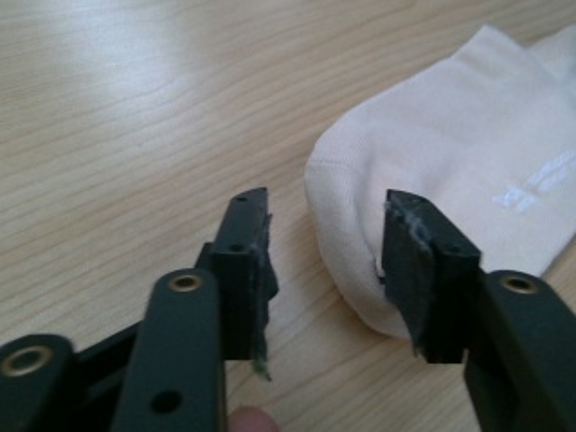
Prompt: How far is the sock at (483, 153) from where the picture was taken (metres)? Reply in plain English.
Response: Maybe 0.155 metres.

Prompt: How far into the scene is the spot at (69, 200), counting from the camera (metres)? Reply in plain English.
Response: It's roughly 0.136 metres from the lens.

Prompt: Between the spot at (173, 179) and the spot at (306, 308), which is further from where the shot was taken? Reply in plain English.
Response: It would be the spot at (173, 179).

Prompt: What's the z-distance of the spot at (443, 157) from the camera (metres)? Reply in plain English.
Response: Maybe 0.148 metres.

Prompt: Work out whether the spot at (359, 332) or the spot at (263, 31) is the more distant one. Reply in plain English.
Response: That's the spot at (263, 31).

